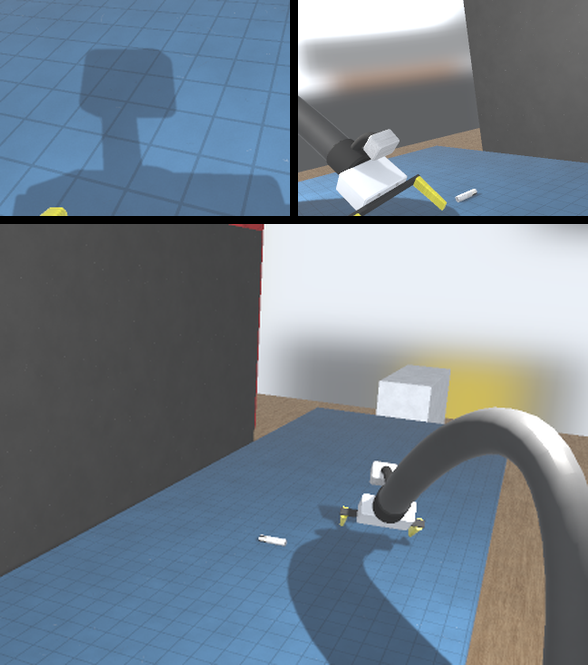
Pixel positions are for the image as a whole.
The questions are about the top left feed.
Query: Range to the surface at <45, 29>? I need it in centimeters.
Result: 27.7
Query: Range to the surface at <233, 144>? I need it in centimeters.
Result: 14.6
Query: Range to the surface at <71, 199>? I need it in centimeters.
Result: 14.6
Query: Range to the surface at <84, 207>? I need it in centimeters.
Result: 14.1
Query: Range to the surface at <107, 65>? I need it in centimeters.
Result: 22.0
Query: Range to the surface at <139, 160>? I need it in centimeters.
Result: 15.3
